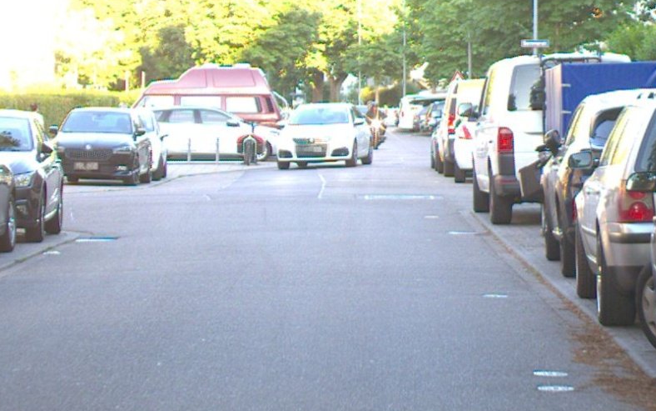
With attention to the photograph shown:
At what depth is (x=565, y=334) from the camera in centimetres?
1823

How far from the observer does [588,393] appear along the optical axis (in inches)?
577

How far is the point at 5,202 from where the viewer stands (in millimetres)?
26968

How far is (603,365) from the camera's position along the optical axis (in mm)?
16130

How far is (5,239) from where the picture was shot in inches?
1075

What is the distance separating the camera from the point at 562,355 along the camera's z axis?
1669cm

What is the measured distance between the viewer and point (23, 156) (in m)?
28.6

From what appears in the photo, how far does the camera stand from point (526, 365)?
1611 centimetres
